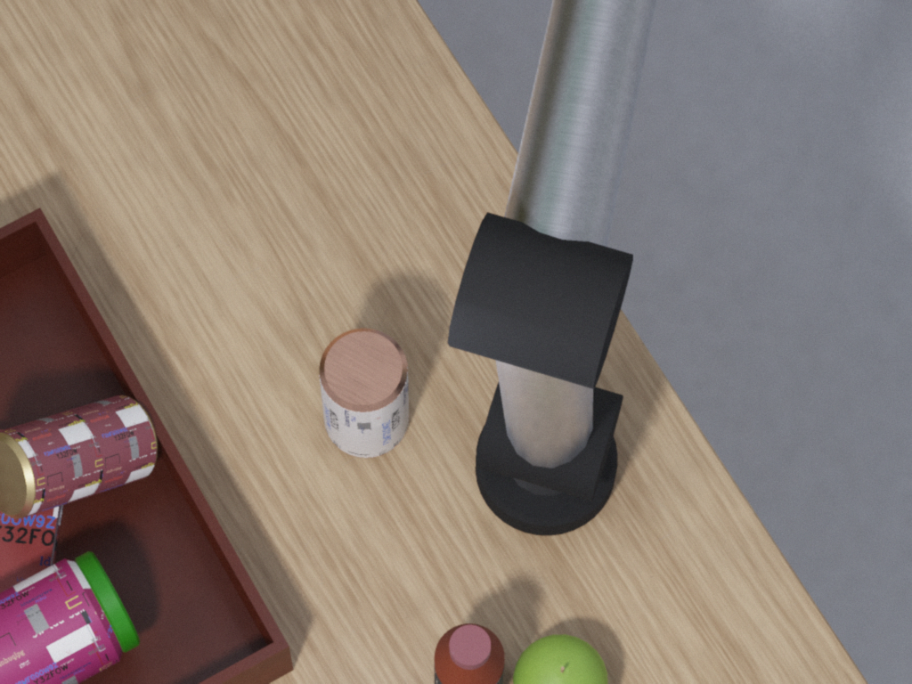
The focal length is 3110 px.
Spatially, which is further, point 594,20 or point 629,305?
point 629,305

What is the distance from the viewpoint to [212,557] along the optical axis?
7.834 ft

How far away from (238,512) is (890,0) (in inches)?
47.77

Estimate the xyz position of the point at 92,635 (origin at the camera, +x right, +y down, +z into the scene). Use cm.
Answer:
(-26.5, 21.4, 226.7)

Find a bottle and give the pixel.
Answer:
[468, 656]

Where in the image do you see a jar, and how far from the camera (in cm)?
(62, 625), 226.2 cm

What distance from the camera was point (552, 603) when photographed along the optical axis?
2381mm

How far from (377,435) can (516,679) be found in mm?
214

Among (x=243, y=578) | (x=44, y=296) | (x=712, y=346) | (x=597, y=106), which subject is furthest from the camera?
(x=712, y=346)

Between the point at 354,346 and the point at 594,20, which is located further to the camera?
the point at 354,346

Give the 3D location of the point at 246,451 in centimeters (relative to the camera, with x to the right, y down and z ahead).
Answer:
(-16.3, 8.5, 242.0)

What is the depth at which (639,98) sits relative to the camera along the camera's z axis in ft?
10.74

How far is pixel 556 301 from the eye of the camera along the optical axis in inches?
70.96

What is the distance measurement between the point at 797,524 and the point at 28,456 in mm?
1078

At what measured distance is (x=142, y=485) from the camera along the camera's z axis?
7.895 feet

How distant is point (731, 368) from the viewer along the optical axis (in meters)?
3.17

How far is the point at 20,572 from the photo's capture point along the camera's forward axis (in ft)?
7.75

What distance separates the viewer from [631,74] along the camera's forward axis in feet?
6.25

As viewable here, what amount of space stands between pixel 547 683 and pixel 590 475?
157 millimetres
